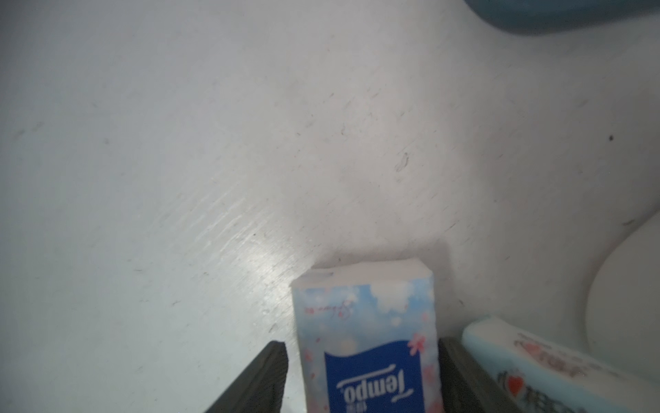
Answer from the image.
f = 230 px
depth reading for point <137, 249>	10.8 cm
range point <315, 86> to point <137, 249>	10.8 cm
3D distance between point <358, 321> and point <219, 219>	7.4 cm
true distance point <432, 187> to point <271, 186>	7.0 cm
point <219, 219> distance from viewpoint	10.5 cm
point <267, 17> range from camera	9.7 cm
